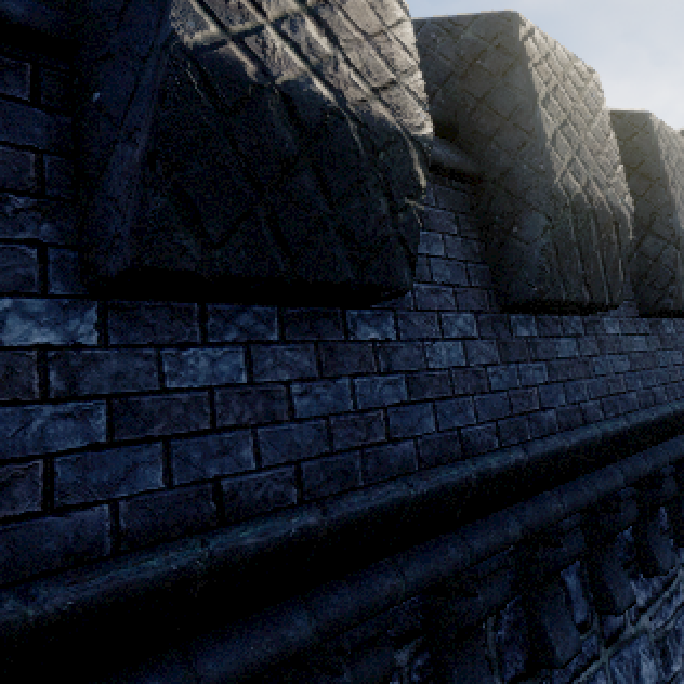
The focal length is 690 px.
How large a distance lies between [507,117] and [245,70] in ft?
7.61

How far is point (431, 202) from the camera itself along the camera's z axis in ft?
12.4

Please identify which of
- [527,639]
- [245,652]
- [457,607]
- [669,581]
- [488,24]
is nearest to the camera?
[245,652]

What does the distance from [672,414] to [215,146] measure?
16.6ft

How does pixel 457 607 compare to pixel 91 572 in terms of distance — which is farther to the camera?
pixel 457 607

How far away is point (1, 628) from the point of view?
1.85m

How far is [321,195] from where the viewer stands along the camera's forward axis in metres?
2.50

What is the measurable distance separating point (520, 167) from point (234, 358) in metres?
2.26

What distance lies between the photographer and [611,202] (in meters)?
4.47

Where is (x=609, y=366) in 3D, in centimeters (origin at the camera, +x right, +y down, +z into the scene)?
(204, 17, 518)

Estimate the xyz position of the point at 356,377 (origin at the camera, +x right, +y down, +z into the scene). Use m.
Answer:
(0.07, 0.14, 3.05)

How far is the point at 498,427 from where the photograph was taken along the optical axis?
3.84 metres

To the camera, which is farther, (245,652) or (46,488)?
(245,652)

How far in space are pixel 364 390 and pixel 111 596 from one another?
134 cm

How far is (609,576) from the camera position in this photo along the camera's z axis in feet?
17.1

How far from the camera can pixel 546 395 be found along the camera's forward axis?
170 inches

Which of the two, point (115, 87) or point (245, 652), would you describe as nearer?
point (115, 87)

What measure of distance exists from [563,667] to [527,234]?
8.69 feet

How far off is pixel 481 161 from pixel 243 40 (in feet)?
7.57

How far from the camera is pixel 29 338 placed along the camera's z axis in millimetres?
2063

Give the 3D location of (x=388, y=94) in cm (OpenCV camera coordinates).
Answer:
(19, -102, 271)

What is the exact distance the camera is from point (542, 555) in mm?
4455

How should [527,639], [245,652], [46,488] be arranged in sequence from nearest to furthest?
1. [46,488]
2. [245,652]
3. [527,639]
